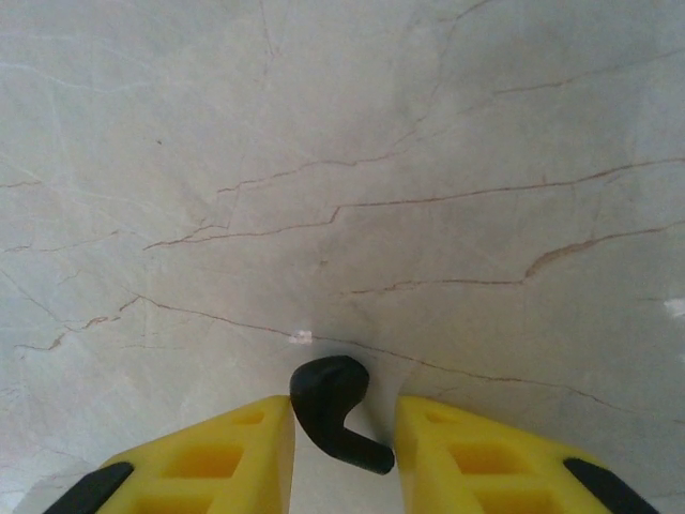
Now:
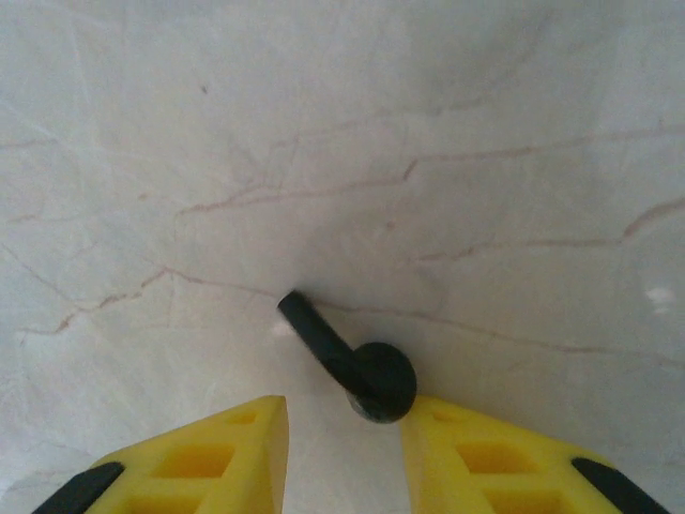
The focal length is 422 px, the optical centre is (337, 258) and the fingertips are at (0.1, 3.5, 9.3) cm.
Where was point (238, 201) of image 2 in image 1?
[194, 238]
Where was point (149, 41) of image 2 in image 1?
[111, 100]
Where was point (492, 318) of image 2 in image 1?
[419, 348]
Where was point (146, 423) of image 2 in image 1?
[131, 433]
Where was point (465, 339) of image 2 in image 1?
[397, 367]
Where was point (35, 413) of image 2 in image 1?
[37, 422]
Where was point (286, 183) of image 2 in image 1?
[233, 224]
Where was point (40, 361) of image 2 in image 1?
[38, 374]
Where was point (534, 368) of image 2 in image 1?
[461, 395]
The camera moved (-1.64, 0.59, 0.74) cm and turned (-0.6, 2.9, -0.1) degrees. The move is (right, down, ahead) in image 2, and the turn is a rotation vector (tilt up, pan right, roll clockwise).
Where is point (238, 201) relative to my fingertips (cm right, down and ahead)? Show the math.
Match in image 1: (194, 238)
Lens distortion: small
Without the rotation = (194, 238) rotated by (0.6, -2.9, 0.1) degrees = (170, 233)
Disparity in x = 170 − 238 = -68 px
Pixels from centre = 170 − 337 = -167 px
Depth = (focal length × move right − pixels from centre × move ahead) / disparity = (422 × (-1.64) − (-167) × 0.74) / (-68) = (-692.08 − (-123.58)) / (-68) = -568.5 / (-68) = 8.4 cm
Right of the camera = (x − centre x) × depth / focal length = (238 − 337) × 8.4 / 422 = -2.0 cm
Down from the camera = (y − centre y) × depth / focal length = (201 − 258) × 8.4 / 422 = -1.1 cm
From the fingertips = (right, down, depth) − fingertips = (-2.0, -1.1, 8.4) − (0.1, 3.5, 9.3) = (-2.1, -4.6, -0.9) cm
Between the fingers? no
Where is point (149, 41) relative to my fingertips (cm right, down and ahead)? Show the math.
Match in image 1: (111, 100)
Lens distortion: small
Without the rotation = (111, 100) rotated by (0.6, -2.9, 0.1) degrees = (82, 90)
Disparity in x = 82 − 149 = -67 px
Pixels from centre = 82 − 337 = -255 px
Depth = (focal length × move right − pixels from centre × move ahead) / disparity = (422 × (-1.64) − (-255) × 0.74) / (-67) = (-692.08 − (-188.7)) / (-67) = -503.38 / (-67) = 7.5 cm
Right of the camera = (x − centre x) × depth / focal length = (149 − 337) × 7.5 / 422 = -3.3 cm
Down from the camera = (y − centre y) × depth / focal length = (41 − 258) × 7.5 / 422 = -3.9 cm
From the fingertips = (right, down, depth) − fingertips = (-3.3, -3.9, 7.5) − (0.1, 3.5, 9.3) = (-3.4, -7.4, -1.8) cm
Between the fingers? no
